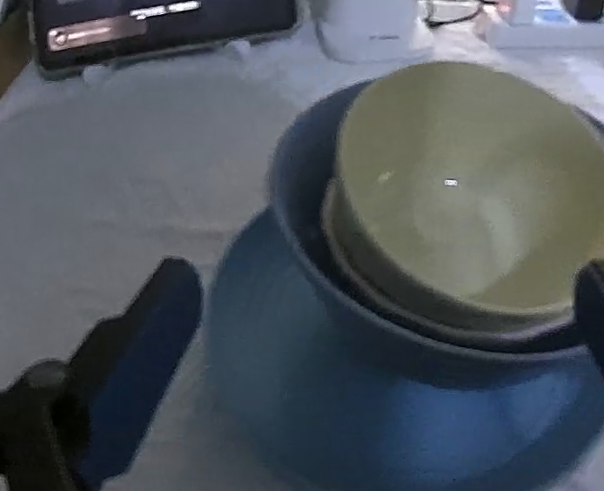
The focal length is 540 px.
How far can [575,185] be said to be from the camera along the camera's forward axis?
20.3cm

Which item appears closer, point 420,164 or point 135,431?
point 135,431

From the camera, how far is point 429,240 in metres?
0.201

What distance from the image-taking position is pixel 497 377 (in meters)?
0.163

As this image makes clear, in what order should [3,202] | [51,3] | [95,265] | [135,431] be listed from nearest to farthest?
1. [135,431]
2. [95,265]
3. [3,202]
4. [51,3]

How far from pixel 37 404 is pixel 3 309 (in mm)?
243

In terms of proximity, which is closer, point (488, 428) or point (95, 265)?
point (488, 428)

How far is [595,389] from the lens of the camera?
0.208 m

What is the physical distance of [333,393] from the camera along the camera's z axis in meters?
0.229

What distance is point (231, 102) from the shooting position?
1.332ft

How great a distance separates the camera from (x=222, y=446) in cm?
23.4

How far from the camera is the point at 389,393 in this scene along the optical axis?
23.0cm

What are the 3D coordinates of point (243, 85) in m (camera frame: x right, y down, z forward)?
(-0.050, -0.129, 0.422)

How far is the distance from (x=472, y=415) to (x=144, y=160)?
0.878ft

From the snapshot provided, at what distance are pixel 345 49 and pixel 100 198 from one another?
0.253 metres

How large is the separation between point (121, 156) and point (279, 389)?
0.723ft

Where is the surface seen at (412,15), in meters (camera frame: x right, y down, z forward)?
(0.102, -0.214, 0.458)

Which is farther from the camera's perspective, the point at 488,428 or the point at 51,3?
the point at 51,3

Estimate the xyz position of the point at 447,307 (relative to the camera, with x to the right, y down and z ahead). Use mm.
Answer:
(44, 20, 160)

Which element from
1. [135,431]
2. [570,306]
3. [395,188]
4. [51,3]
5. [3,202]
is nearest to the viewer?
[135,431]

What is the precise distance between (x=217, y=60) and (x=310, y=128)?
26.7 centimetres

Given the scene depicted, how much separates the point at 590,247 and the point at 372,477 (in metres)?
0.125

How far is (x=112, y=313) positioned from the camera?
0.922 feet
